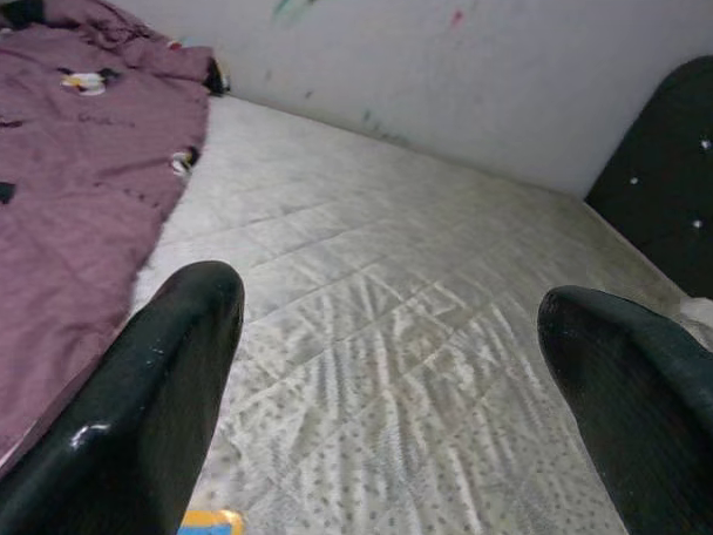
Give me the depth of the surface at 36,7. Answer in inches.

41.4 in

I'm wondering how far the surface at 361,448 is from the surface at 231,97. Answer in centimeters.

103.0 cm

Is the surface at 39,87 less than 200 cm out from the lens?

yes

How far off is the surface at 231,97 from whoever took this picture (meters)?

1.249 m

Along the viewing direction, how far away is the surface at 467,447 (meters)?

0.565 m

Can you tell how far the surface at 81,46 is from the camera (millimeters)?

1029 mm

